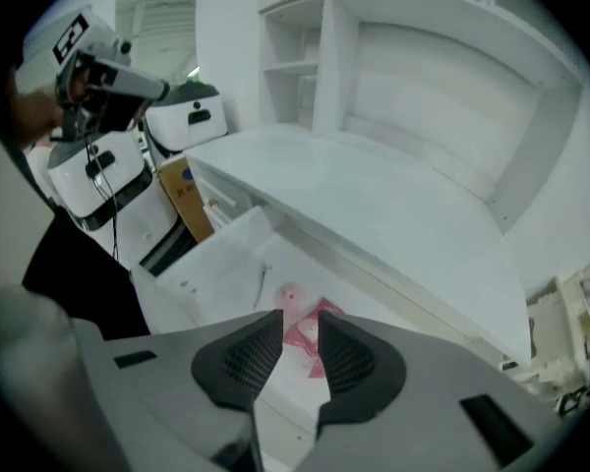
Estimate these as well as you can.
1. depth of point (392, 170)
(in centimetres)
About 32.7 cm
2. depth of the crinkled pink packet at (304, 334)
(in centimetres)
About 19.5 cm
3. depth of the drawer at (228, 259)
(in centimetres)
About 26.7 cm
4. depth of point (317, 287)
(in centimetres)
About 26.4 cm
5. depth of point (198, 301)
(in centimetres)
About 23.4 cm
6. depth of point (293, 299)
(in centimetres)
About 24.9 cm
7. I want to know how far point (347, 276) is from the camera. (in centimetres)
About 27.8 cm
8. Estimate the distance between the camera and point (209, 268). (in centimetres)
About 24.1 cm
